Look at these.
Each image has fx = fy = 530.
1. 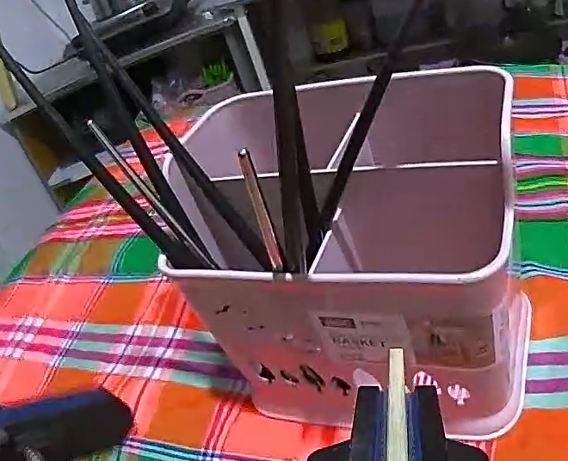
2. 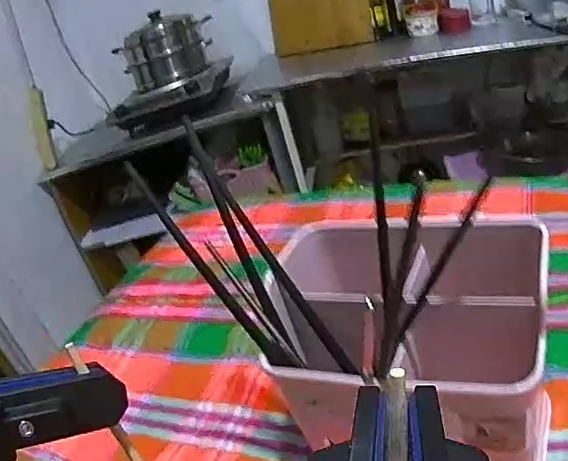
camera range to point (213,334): 49.0 cm.
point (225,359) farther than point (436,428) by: 35.8 cm.
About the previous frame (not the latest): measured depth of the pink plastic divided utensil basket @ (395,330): 19.4 cm.
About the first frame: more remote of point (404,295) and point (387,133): Point (387,133).
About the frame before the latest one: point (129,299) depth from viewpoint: 39.7 cm.
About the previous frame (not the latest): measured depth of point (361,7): 150.8 cm.
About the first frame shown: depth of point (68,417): 14.7 cm.
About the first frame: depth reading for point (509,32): 134.8 cm.
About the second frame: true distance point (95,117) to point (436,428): 189.0 cm.
